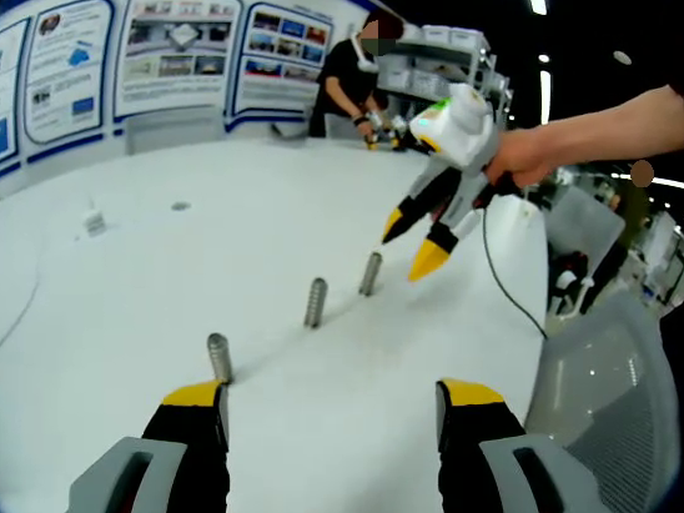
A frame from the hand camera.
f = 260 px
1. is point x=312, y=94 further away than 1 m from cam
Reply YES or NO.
YES.
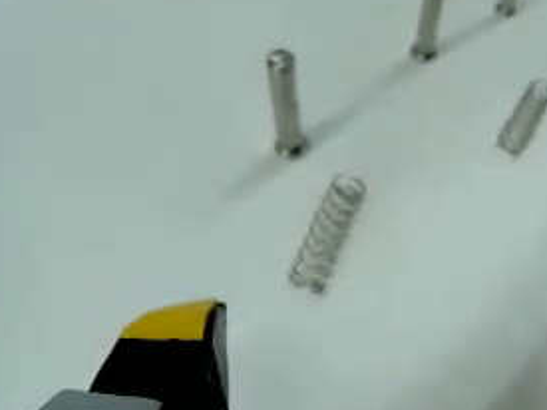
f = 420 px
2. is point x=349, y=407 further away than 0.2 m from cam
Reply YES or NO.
NO.
